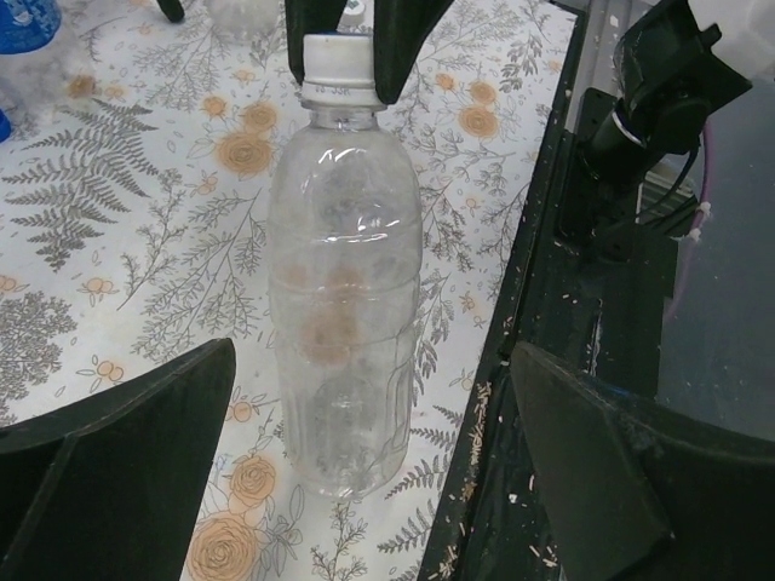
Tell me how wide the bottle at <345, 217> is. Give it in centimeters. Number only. 6.0
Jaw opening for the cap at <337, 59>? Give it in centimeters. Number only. 2.4
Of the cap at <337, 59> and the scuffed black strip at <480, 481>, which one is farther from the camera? scuffed black strip
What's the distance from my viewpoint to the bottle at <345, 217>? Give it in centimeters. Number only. 17.2
